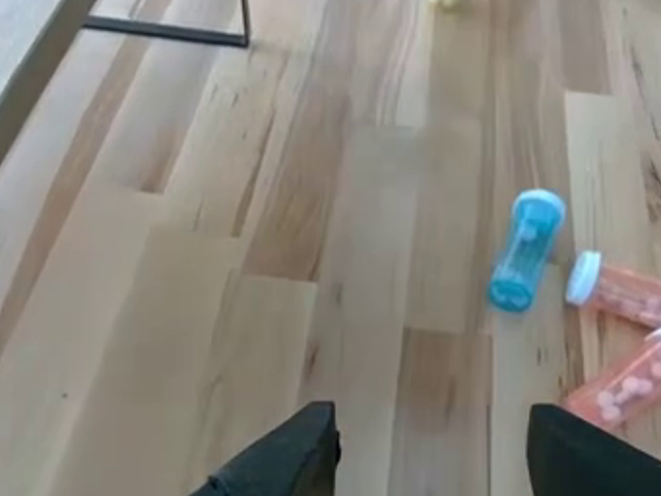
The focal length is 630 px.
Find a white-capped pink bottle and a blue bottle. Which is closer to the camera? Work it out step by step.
White-capped pink bottle: at (646, 376), depth ≈ 28.7 cm
Blue bottle: at (539, 212), depth ≈ 32.1 cm
Comparison: 28.7 < 32.1
Closer: white-capped pink bottle
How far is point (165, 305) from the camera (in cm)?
30.2
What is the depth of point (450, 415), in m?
0.284
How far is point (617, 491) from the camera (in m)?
0.075
